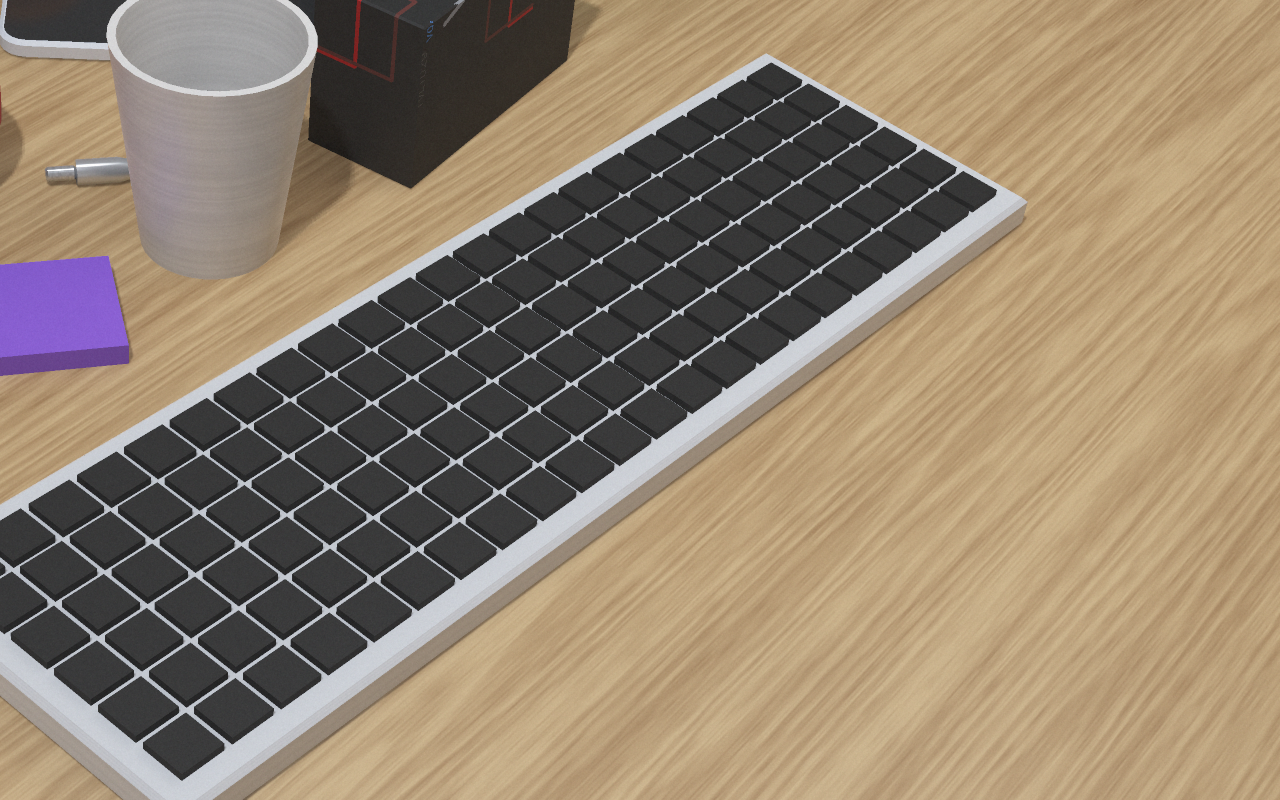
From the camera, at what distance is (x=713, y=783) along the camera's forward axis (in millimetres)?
729

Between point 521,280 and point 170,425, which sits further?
point 521,280

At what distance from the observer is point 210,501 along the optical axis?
768 millimetres

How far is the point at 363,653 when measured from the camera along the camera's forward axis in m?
0.731

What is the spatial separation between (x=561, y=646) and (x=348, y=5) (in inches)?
10.51

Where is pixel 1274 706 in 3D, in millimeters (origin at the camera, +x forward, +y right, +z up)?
(783, 202, -97)

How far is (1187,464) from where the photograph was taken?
0.865 metres

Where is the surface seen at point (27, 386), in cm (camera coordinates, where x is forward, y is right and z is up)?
(81.9, -20.4, 0.4)

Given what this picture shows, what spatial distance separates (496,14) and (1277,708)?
1.251 feet

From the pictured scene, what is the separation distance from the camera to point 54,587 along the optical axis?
2.397 ft

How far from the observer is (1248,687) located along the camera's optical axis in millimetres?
787

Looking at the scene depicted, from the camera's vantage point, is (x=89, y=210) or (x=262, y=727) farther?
(x=89, y=210)

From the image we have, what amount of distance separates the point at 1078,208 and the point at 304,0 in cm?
32.2

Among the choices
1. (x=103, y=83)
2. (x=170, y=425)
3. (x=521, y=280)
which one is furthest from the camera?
(x=103, y=83)

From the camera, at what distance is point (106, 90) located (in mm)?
948

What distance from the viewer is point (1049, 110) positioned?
1.023 m

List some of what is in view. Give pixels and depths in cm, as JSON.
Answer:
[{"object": "cup", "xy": [211, 140], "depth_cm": 82.2}, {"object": "keyboard", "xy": [460, 431], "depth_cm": 80.5}]

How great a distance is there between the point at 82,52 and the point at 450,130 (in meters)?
0.150
